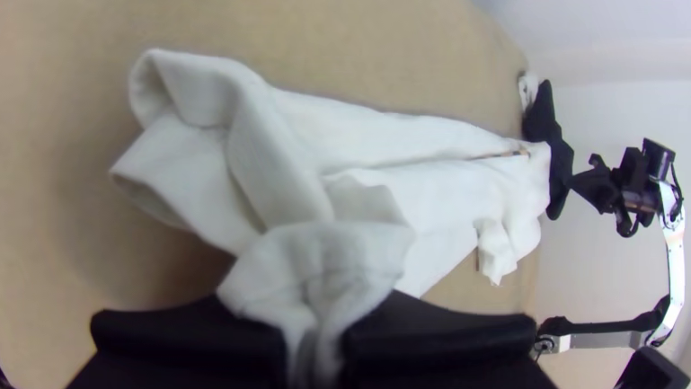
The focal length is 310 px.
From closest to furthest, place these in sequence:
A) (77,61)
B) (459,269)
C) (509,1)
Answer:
1. (77,61)
2. (459,269)
3. (509,1)

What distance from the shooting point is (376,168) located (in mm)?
213

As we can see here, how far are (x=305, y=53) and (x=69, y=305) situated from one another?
209 millimetres

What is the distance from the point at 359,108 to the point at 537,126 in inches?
21.23

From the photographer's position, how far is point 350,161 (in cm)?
19.5

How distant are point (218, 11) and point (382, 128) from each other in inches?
5.35

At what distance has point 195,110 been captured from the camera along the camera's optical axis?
3.89 inches

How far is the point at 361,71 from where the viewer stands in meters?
0.233

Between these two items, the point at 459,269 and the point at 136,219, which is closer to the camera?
the point at 136,219

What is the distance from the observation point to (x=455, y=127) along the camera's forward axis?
0.309 m

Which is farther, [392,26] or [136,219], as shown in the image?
[392,26]

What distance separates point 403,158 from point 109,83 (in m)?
0.202

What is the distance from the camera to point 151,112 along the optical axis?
9.8 cm

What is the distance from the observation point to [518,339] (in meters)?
0.042

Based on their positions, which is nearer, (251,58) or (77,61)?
(77,61)

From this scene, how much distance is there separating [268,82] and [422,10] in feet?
0.775

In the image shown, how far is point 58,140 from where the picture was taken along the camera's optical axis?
9.6 cm

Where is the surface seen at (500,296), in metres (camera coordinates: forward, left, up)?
(0.501, -0.289, -0.187)

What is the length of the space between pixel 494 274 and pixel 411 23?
0.337 m

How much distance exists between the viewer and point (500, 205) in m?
0.346

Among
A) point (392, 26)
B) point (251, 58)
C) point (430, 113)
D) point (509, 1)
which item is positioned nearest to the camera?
point (251, 58)

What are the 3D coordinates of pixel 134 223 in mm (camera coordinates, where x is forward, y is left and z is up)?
(125, 102, -15)

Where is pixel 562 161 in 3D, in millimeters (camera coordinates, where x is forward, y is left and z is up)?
(586, -503, 73)
